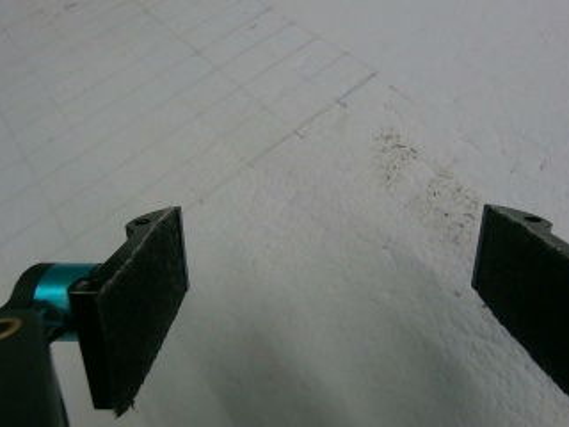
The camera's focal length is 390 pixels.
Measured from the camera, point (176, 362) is 11.8 cm away.
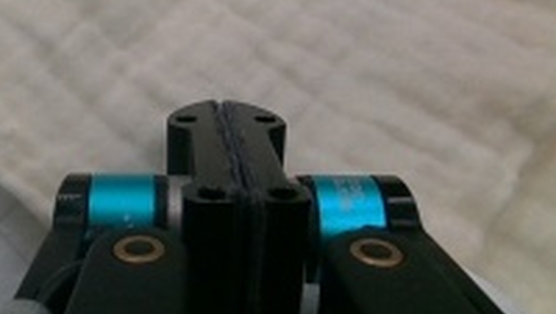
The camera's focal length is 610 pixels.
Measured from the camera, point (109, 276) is 6.4 cm away.
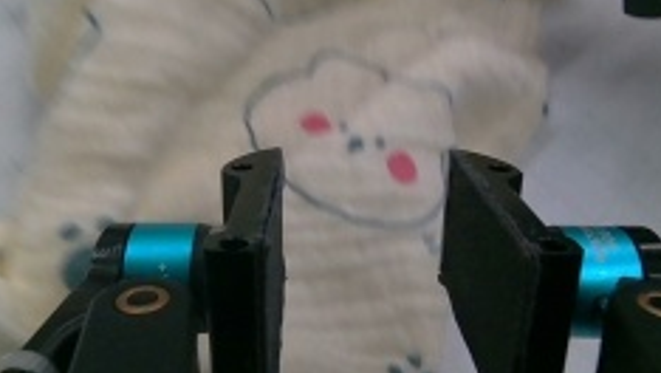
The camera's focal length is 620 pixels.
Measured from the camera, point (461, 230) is 9.7 cm away.
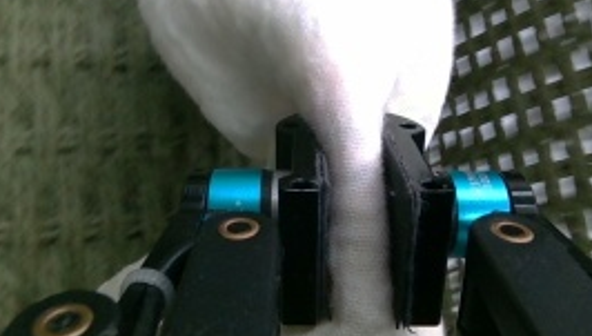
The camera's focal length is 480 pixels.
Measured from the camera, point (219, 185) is 8.3 cm away.
